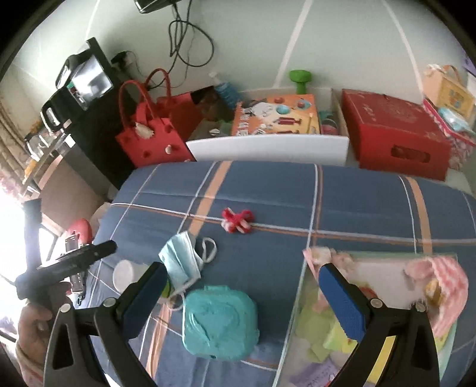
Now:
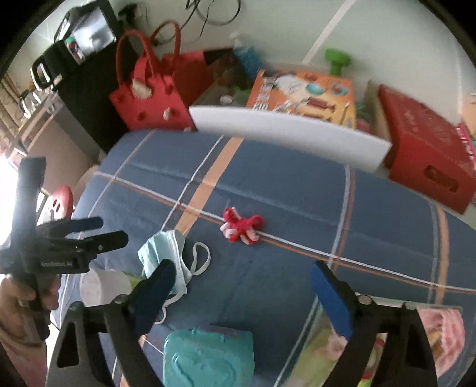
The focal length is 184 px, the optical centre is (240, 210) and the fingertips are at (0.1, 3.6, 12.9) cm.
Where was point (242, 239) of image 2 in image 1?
[238, 229]
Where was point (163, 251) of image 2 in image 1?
[179, 248]
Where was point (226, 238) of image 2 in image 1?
[226, 232]
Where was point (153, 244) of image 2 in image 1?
[172, 245]
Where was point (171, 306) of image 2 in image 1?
[188, 290]
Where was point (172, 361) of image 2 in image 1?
[189, 315]
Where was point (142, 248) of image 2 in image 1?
[162, 250]
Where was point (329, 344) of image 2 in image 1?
[318, 297]
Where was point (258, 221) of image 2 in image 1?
[248, 215]
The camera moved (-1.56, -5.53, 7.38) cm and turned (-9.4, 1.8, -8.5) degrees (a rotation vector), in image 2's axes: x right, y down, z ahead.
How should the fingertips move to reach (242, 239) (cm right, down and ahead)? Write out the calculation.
In image 1: (238, 229)
Lens distortion: small
Corrected for the turn = (238, 229) rotated by (9.4, -1.8, 8.5) degrees = (232, 198)
Disparity in y = 198 - 239 = -41 px
Pixels from centre = 198 - 210 = -12 px
Depth = (focal length * move down - pixels from centre * move ahead) / disparity = (184 * (-5.53) - (-12) * 7.38) / (-41) = (-1017.52 - (-88.56)) / (-41) = -928.96 / (-41) = 22.7 cm
Right of the camera = (x - centre x) * depth / focal length = (242 - 240) * 22.7 / 184 = 0.2 cm
Down from the camera = (y - centre y) * depth / focal length = (239 - 210) * 22.7 / 184 = 3.6 cm
From the fingertips = (right, down, depth) - fingertips = (0.2, 3.6, 22.7) - (0.1, 3.6, 12.9) = (0.1, 0.0, 9.8) cm
Is that point where the fingertips would close? no
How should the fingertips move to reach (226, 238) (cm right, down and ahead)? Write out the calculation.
In image 1: (226, 232)
Lens distortion: small
Corrected for the turn = (226, 232) rotated by (9.4, -1.8, 8.5) degrees = (219, 199)
Disparity in y = 199 - 238 = -39 px
Pixels from centre = 199 - 210 = -11 px
Depth = (focal length * move down - pixels from centre * move ahead) / disparity = (184 * (-5.53) - (-11) * 7.38) / (-39) = (-1017.52 - (-81.18)) / (-39) = -936.34 / (-39) = 24.0 cm
Right of the camera ≈ -2.0 cm
Down from the camera ≈ 3.8 cm
From the fingertips = (right, down, depth) - fingertips = (-2.0, 3.8, 24.0) - (0.1, 3.6, 12.9) = (-2.1, 0.2, 11.1) cm
Is that point where the fingertips would close? no
